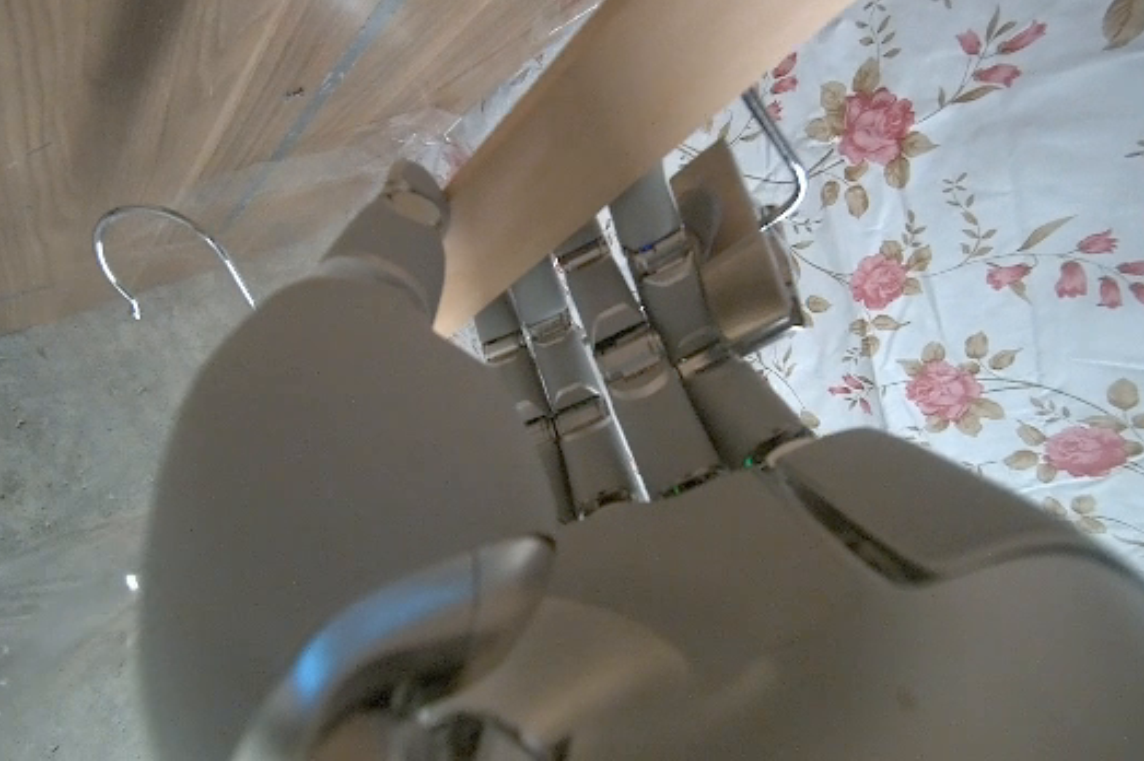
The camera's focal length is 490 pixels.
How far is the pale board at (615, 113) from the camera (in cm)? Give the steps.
Actual span: about 2.8 cm
Edge pixels: (565, 53), (656, 162)
Apparent span = sqrt((656 - 565)^2 + (162 - 53)^2) = 142 px
Depth = focal length * actual span / apparent span = 490 * 2.8 / 142 = 9.7 cm
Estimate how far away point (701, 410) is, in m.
0.110
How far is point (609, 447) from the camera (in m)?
0.125
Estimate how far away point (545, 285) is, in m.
0.140
